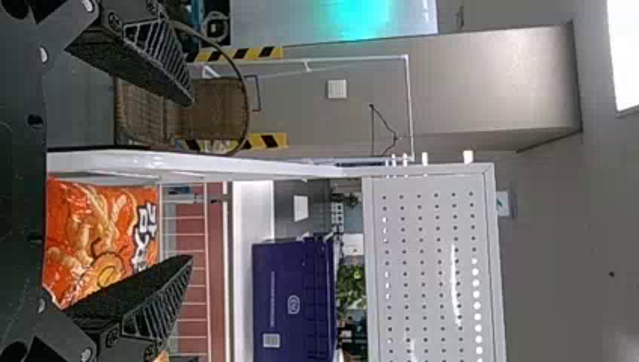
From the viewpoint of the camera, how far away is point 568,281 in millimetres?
2169

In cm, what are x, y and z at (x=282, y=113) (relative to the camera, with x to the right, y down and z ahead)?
(-26.0, -46.1, 229.1)

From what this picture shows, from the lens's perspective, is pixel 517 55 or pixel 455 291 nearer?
pixel 455 291

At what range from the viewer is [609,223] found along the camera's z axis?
6.003 feet

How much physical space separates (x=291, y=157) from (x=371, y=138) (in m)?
0.651

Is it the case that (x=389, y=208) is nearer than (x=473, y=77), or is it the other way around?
(x=389, y=208)

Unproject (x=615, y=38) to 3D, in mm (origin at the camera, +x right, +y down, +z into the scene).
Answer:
(1604, -766, 1756)

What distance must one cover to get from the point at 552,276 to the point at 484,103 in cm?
137.6

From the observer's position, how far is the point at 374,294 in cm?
43.2

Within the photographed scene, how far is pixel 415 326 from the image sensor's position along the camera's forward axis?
0.422m

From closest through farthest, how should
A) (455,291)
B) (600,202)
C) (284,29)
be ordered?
1. (455,291)
2. (600,202)
3. (284,29)

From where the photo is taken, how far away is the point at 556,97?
6.704ft

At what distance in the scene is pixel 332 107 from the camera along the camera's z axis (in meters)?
2.234

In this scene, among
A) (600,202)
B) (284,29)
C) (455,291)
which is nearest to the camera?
(455,291)

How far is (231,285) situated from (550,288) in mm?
2364

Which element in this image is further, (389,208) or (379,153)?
(379,153)

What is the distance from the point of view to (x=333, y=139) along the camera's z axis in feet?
7.311

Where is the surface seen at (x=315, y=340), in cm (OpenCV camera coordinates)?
(-1.6, 64.8, 131.3)

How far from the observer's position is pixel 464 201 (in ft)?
1.402

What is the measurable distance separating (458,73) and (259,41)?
5.102 feet

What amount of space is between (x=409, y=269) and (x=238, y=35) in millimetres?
2721

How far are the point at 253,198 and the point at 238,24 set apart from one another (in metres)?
1.860

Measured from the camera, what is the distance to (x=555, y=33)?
81.41 inches
